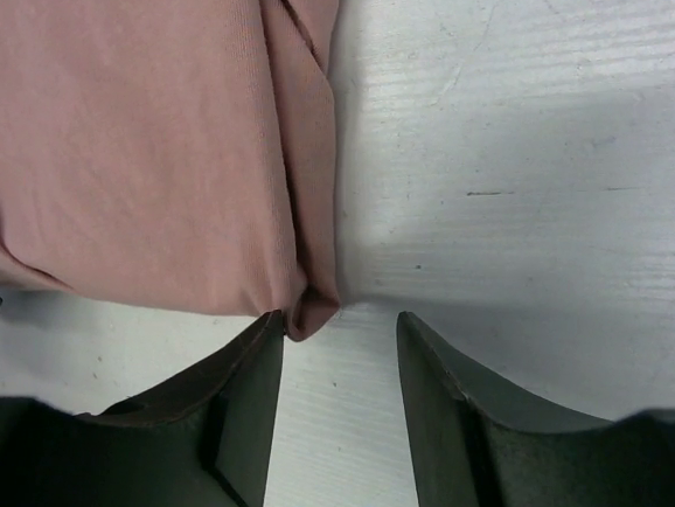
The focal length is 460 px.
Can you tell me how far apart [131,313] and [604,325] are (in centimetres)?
21.0

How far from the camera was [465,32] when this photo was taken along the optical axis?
0.127 metres

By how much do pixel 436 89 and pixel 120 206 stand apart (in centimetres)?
13.0

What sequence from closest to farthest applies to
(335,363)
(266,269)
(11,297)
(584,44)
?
1. (584,44)
2. (266,269)
3. (335,363)
4. (11,297)

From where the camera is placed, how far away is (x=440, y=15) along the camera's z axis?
0.424ft

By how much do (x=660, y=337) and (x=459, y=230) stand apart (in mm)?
62

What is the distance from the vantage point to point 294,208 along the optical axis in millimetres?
154

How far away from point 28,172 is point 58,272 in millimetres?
49

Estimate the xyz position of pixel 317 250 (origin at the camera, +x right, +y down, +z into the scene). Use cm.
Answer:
(-0.7, -0.1, 15.8)

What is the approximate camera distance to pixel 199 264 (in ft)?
0.567

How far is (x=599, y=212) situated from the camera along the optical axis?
0.122m

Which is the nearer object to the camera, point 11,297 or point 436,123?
point 436,123

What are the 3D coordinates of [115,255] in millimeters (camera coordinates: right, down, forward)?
(-93, 1, 193)

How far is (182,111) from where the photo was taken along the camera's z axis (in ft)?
0.519

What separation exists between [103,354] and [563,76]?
257mm

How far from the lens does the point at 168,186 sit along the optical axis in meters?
0.171

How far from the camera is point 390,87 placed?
5.55 inches

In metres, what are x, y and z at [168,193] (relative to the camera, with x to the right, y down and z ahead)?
(-0.063, -0.022, 0.172)

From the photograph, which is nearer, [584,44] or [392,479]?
[584,44]

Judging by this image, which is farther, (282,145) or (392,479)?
(392,479)

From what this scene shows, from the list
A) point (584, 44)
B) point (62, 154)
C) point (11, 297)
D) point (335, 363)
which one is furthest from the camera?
point (11, 297)

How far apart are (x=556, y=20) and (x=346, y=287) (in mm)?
102

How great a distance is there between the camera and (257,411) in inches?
4.06
